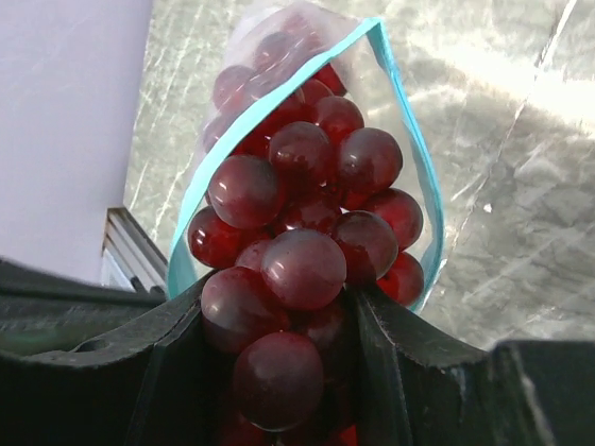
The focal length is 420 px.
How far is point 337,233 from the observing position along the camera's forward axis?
0.116 metres

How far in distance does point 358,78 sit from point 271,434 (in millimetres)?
264

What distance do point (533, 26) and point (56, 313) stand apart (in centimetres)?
26.2

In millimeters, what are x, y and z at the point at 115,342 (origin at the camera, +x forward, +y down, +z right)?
(77, 22, -33)

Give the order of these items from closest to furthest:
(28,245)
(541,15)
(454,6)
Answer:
(541,15) → (454,6) → (28,245)

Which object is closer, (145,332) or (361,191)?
(145,332)

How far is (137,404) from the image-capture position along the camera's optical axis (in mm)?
61

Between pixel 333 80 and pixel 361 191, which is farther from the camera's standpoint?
pixel 333 80

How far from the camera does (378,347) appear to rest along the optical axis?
0.075m

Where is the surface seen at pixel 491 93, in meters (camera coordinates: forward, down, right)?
(0.238, -0.075, 0.113)

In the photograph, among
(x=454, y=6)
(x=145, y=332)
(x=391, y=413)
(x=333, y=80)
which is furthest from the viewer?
(x=454, y=6)

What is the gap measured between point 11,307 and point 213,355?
8.4 centimetres

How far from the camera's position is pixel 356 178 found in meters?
0.124

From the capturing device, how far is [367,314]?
0.308ft

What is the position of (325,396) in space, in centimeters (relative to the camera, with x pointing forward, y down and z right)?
(10.5, 4.4, 0.7)

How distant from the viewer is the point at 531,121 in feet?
0.733

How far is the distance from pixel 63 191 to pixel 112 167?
0.255ft

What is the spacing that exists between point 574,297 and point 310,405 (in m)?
0.188

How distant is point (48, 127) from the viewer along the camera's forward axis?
570 mm

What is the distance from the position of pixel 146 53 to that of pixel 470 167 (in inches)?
19.28

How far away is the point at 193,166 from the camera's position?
49.4 centimetres

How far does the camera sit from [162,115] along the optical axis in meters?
0.546

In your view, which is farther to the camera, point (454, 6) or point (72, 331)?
point (454, 6)
